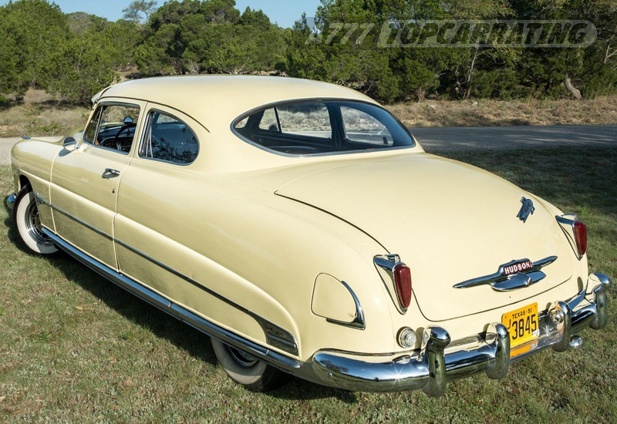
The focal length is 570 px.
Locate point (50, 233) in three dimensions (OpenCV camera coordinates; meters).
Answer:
(-2.08, 0.17, 4.61)

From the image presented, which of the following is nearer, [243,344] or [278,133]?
[243,344]

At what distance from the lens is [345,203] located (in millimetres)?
2707

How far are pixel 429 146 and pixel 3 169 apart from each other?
869 cm

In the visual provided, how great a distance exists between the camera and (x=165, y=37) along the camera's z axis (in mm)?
41469

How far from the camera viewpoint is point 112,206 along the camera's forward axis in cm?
365

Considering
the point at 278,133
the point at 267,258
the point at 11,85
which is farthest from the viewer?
the point at 11,85

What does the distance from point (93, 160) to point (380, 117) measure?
6.71 feet

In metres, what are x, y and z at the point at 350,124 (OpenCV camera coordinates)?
(0.29, -0.61, 4.01)

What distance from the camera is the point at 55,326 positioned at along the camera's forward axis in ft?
13.0

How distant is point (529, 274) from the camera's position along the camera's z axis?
9.05 ft

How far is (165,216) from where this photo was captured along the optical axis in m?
3.20

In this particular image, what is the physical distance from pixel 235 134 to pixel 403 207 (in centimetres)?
112

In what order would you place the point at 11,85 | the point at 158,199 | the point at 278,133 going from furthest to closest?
the point at 11,85, the point at 278,133, the point at 158,199

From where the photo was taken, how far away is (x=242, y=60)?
33.8 m

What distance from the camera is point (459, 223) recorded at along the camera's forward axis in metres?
2.70

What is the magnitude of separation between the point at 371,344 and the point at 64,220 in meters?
2.91

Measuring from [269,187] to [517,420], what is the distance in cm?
173

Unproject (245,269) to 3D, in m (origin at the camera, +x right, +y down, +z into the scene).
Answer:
(-0.30, 0.27, 2.71)

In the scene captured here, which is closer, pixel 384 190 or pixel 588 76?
pixel 384 190

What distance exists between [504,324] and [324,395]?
1079 millimetres

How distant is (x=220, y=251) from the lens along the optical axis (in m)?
2.83

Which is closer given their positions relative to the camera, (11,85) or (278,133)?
(278,133)
